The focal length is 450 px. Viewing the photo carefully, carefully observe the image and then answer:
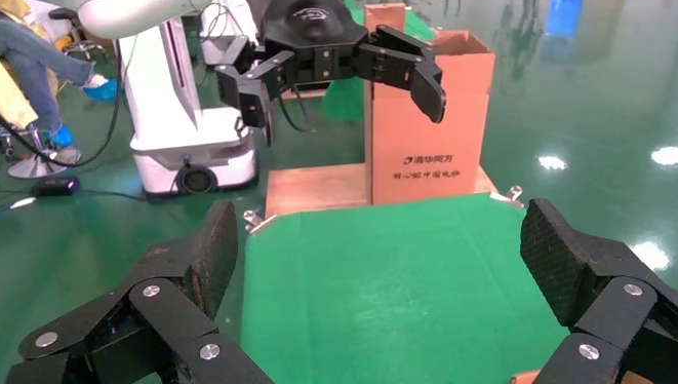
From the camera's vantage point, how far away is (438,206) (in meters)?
0.987

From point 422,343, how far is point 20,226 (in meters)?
2.345

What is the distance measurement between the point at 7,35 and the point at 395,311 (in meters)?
2.635

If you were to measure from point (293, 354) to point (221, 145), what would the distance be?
1.691 m

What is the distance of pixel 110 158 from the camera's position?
2785 mm

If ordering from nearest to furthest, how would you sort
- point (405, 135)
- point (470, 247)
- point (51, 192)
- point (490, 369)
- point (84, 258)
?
point (490, 369) < point (470, 247) < point (405, 135) < point (84, 258) < point (51, 192)

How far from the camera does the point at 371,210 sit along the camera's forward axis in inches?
38.72

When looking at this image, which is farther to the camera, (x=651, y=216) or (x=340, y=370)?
(x=651, y=216)

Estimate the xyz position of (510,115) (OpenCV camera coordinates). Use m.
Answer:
(1.034, -0.461, 2.659)

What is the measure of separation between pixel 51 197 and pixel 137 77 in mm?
940

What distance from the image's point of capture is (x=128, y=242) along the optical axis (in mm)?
2125

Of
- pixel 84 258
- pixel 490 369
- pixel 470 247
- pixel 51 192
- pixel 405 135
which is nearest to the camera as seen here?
pixel 490 369

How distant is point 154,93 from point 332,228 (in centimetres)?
155.2

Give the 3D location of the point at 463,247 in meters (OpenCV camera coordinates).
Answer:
(0.244, 0.110, 0.870)

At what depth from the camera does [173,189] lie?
234.3cm

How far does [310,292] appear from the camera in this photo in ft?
2.595

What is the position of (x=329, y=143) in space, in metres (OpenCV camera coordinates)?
(-0.054, -0.296, 2.730)

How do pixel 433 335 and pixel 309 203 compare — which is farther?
pixel 309 203

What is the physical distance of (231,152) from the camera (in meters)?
2.292

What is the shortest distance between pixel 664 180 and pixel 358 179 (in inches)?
57.56

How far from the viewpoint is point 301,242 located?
905 millimetres

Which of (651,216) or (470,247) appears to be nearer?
(470,247)

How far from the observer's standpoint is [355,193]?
2211 mm
